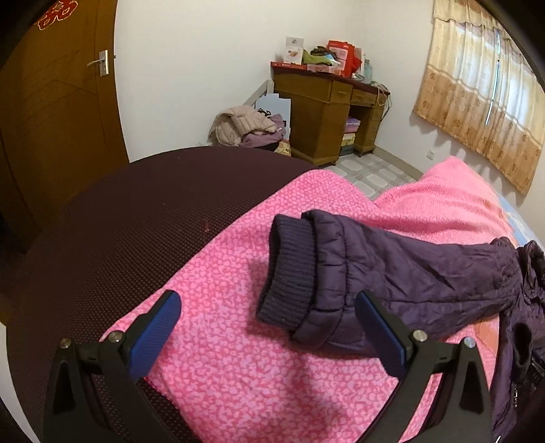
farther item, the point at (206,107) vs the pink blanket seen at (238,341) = The point at (206,107).
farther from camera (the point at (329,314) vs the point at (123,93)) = The point at (123,93).
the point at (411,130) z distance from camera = 137.4 cm.
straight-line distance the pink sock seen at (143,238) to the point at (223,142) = Not in frame.
